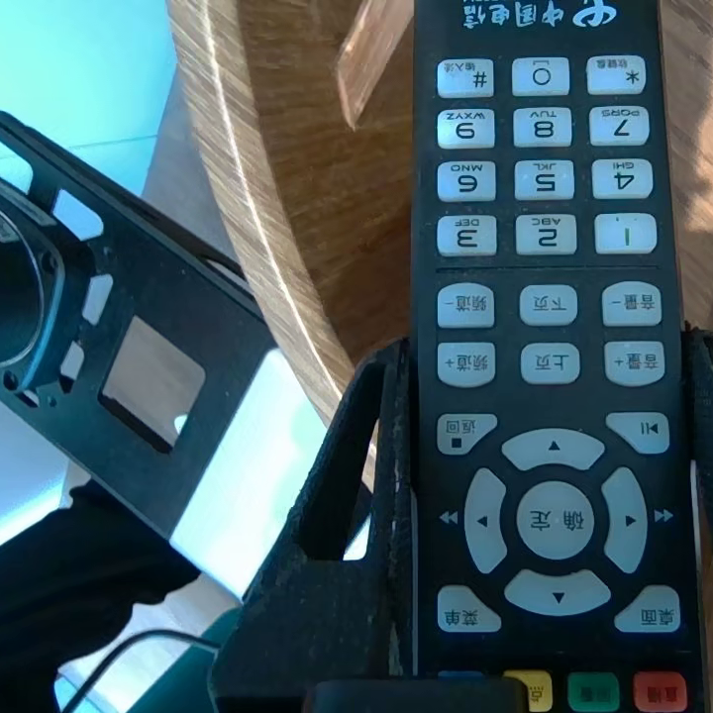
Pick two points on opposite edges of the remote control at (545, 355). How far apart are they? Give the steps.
Actual size ≈ 3.7 cm
Edges: (414, 357), (680, 354)
Apparent size = √((680 − 414)² + (357 − 354)²) = 266 px
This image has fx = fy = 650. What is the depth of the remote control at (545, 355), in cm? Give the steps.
Distance = focal length × actual size ÷ apparent size = 650 × 3.7 ÷ 266 = 9.0 cm
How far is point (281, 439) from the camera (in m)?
0.317
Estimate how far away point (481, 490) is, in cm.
8.7
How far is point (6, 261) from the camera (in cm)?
30.1
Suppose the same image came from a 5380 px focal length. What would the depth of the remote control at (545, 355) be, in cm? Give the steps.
Distance = focal length × actual size ÷ apparent size = 5380 × 3.7 ÷ 266 = 74.8 cm
